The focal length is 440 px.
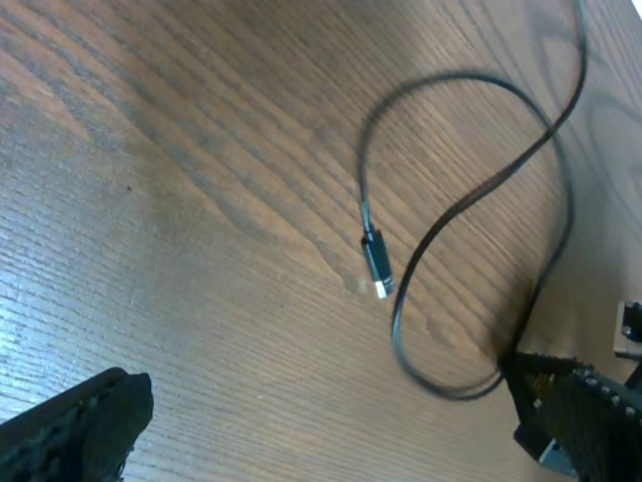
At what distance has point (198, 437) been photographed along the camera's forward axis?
0.836ft

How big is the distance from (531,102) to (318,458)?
31.0 centimetres

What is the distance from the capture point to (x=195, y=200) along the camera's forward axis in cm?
23.4

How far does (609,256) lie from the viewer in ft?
1.36

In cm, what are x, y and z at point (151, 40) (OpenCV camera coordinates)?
(-8.0, -9.6, 21.3)

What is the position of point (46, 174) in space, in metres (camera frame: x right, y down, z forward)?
(-0.123, -0.030, 0.203)

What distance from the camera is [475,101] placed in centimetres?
30.6

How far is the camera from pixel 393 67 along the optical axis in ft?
0.90

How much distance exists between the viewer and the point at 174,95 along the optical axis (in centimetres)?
22.1

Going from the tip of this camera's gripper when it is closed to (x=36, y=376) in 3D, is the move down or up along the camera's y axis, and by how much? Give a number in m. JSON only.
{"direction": "down", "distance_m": 0.031}

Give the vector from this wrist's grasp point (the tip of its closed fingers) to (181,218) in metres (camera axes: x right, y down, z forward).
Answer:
(-0.078, -0.045, 0.137)

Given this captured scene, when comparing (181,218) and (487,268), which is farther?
(487,268)

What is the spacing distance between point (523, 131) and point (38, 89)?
1.035 ft

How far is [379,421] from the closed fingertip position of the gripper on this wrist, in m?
0.24

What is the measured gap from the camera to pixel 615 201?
405mm

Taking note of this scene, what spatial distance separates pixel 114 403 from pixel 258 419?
0.20m

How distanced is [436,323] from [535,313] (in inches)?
4.59

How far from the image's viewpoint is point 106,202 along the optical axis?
21.6 centimetres

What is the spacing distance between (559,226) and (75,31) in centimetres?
37.3

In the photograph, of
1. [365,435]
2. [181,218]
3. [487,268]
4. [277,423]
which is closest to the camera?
[181,218]

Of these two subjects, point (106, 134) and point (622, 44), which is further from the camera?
point (622, 44)

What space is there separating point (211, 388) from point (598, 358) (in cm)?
40.0

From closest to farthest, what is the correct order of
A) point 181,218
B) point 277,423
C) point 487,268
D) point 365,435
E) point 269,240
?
point 181,218 → point 269,240 → point 277,423 → point 365,435 → point 487,268

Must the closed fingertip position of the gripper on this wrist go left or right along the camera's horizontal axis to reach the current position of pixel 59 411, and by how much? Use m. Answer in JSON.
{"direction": "left", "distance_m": 0.050}

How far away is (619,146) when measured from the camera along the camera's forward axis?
394 millimetres

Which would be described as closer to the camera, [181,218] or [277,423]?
[181,218]

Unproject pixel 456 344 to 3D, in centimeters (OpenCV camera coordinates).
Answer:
(10.8, 8.2, 33.7)
